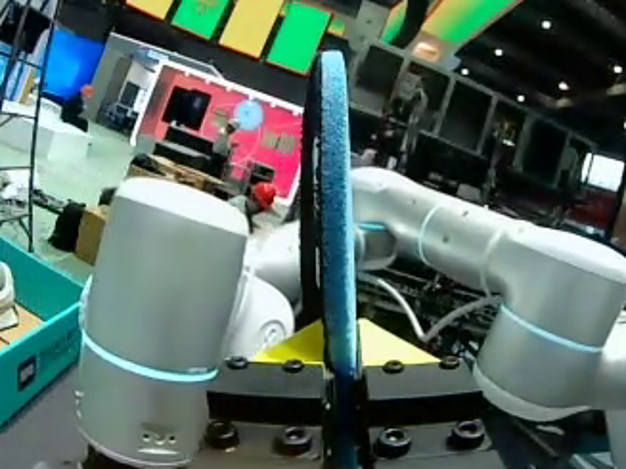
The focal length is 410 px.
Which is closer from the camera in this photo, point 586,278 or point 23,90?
point 586,278

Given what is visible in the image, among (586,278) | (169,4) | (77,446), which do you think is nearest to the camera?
(586,278)

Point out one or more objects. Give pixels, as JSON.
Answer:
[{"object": "insole", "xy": [334, 198]}]

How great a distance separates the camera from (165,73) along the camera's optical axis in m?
6.02

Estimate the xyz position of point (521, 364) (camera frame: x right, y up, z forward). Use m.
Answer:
(0.183, -0.125, 0.321)

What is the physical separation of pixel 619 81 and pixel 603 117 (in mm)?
767

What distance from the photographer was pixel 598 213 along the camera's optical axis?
548.4 cm

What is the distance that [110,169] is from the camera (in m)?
5.23

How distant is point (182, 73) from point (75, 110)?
1921 mm

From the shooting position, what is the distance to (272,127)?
6.09 m

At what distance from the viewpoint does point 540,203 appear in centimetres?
246.5

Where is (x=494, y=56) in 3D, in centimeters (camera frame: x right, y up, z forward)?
(317.7, 309.1, 611.6)

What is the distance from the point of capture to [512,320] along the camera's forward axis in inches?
13.45

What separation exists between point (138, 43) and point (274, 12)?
7.966 ft

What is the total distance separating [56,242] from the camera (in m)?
2.91

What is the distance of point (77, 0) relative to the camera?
18.584ft

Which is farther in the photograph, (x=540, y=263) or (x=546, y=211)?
(x=546, y=211)

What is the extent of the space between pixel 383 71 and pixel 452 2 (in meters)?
3.81
